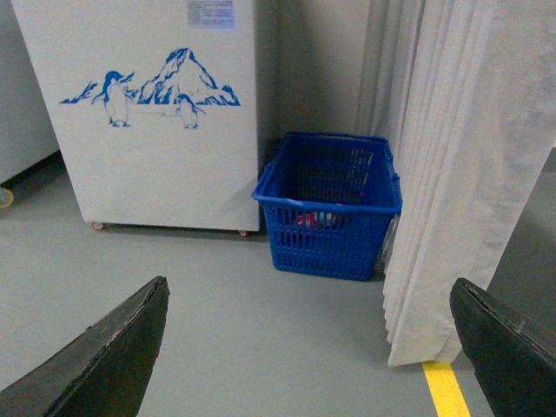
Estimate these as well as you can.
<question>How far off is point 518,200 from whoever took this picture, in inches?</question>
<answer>Depth: 17.5 inches.</answer>
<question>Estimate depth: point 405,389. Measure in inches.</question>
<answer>Its depth is about 24.7 inches.</answer>
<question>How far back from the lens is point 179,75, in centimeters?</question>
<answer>75.1 centimeters from the camera.</answer>
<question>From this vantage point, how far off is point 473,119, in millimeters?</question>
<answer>Roughly 407 millimeters.</answer>
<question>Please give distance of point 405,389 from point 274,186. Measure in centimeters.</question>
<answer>I'd say 51.3 centimeters.</answer>
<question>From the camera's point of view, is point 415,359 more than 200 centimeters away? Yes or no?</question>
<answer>No</answer>
